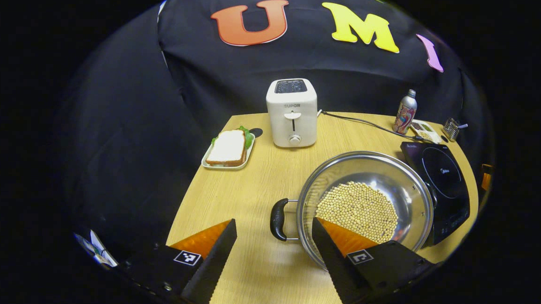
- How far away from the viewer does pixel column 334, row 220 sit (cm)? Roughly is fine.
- About 23cm.
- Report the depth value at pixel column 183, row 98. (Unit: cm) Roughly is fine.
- 58cm or so.
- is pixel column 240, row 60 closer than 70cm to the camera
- Yep.
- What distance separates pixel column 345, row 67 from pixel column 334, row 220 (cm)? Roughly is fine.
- approx 56cm
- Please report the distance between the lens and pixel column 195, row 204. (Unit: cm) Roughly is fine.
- The camera is 30cm from pixel column 195, row 204.
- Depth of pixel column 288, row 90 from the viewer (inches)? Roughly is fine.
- I'd say 14in.
